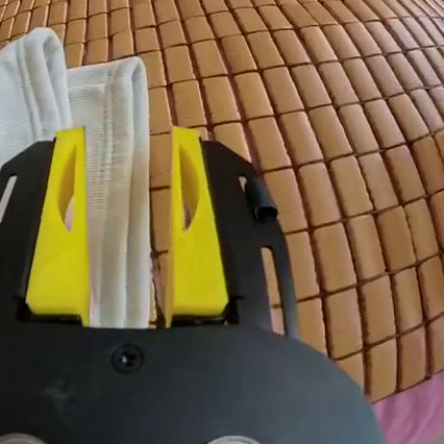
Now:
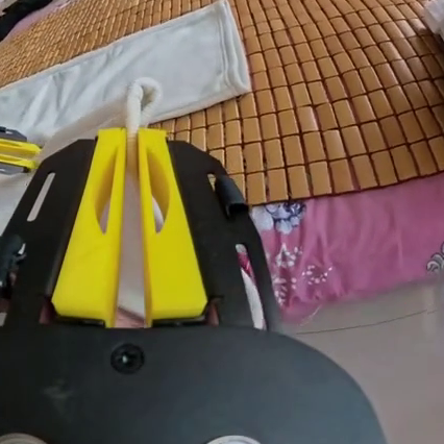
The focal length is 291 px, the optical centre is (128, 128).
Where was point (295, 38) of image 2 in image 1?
[312, 47]
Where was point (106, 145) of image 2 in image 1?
moved
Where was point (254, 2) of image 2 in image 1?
out of view
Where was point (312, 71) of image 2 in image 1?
[357, 124]
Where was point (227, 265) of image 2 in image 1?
on the gripper
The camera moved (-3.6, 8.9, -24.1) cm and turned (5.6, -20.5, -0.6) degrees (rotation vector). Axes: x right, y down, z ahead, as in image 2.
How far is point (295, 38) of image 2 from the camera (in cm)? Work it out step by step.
Match in image 1: (312, 47)
Lens distortion: too large to triangulate
Depth by eye ≈ 38.6 cm
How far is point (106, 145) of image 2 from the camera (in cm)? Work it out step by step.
Match in image 1: it moved, so can't triangulate
Depth by eye ≈ 10.9 cm
